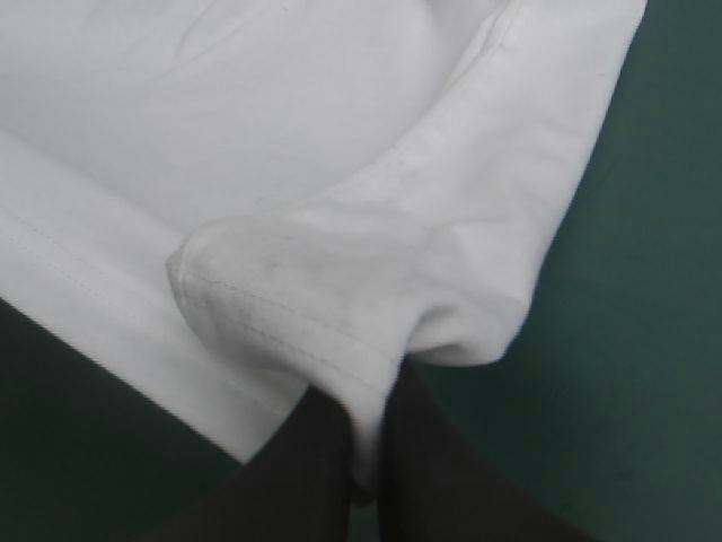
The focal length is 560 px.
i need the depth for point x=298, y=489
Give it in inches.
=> 2.7 inches from the camera.
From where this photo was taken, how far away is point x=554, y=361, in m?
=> The camera is 0.274 metres from point x=554, y=361.
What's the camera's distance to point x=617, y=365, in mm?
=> I'd say 266 millimetres.
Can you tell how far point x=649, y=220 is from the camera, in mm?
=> 276 millimetres from the camera.
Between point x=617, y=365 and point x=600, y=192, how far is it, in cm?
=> Best guess: 8.6 centimetres.
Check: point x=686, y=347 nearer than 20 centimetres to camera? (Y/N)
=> N
